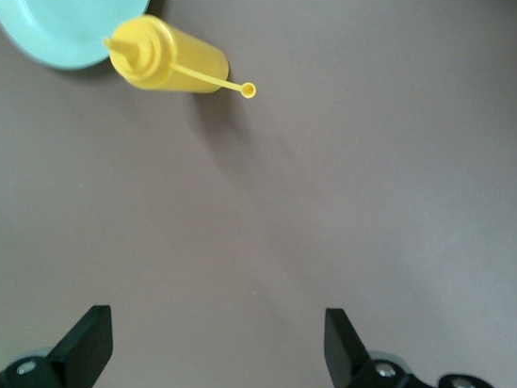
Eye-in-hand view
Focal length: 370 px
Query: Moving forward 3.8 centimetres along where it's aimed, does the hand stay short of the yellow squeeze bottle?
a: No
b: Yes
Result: b
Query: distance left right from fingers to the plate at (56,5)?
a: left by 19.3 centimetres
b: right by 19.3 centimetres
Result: a
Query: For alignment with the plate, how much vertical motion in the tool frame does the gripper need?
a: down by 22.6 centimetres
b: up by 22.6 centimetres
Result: b
